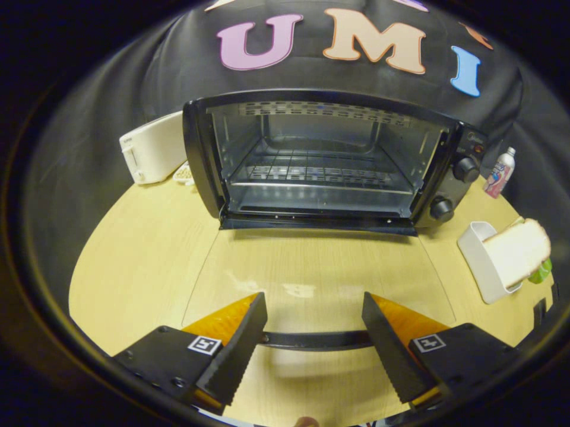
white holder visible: Yes
